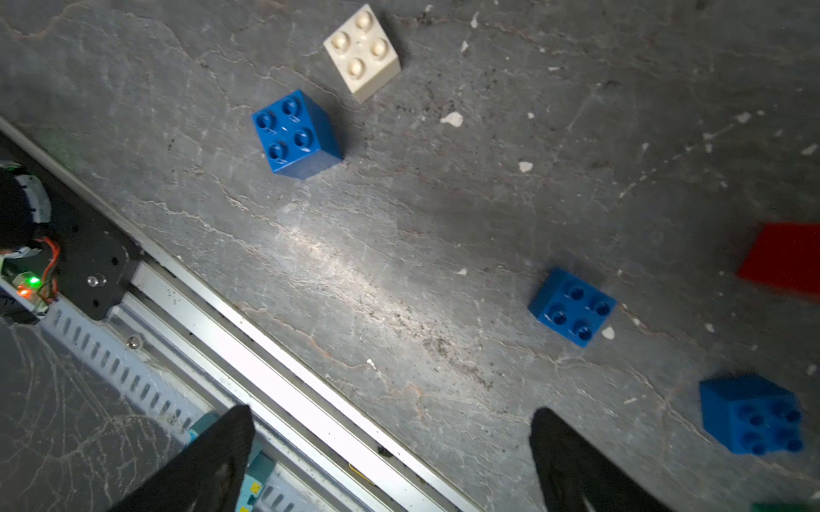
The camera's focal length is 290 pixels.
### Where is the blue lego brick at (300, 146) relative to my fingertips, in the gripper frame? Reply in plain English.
Move 5.1 centimetres to the left, 6.9 centimetres up and 9.5 centimetres forward.

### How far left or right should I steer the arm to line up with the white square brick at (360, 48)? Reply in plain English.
Roughly 2.1 centimetres to the left.

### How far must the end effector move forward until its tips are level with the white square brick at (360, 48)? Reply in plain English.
Roughly 12.9 centimetres.

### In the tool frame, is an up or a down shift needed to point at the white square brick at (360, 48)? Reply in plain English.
Shift up.

